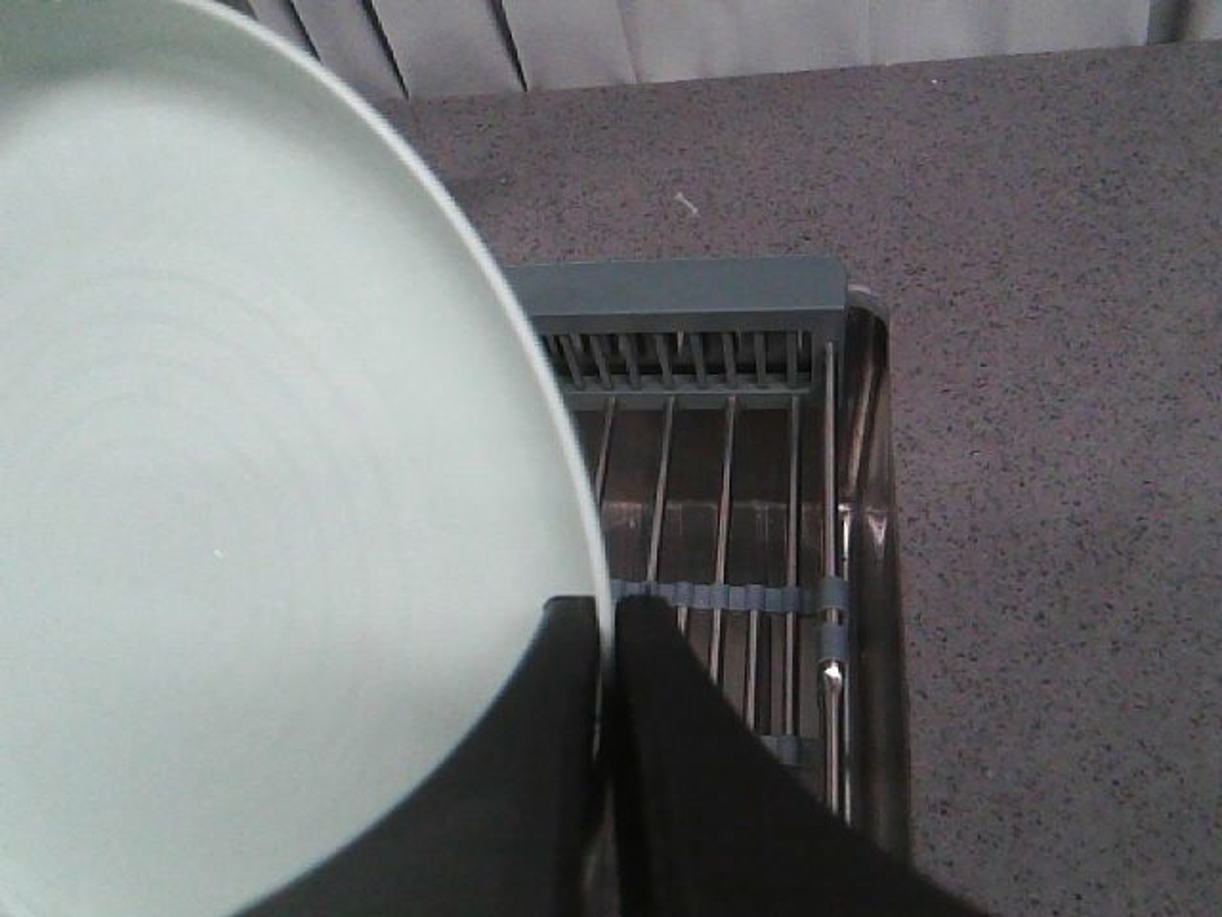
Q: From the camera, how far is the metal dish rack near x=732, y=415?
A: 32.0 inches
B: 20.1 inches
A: B
